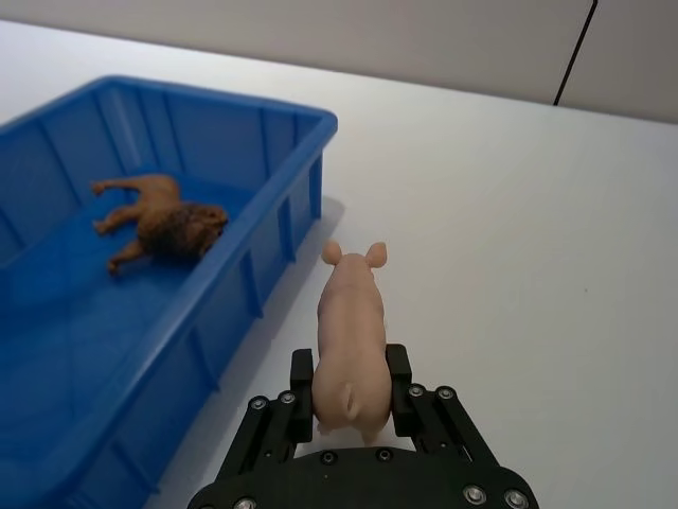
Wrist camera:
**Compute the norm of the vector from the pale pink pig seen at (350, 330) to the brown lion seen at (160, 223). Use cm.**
around 14.6 cm

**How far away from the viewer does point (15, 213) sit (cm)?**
around 25.1 cm

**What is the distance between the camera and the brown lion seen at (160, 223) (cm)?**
around 24.5 cm

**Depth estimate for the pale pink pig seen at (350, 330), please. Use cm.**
around 16.0 cm

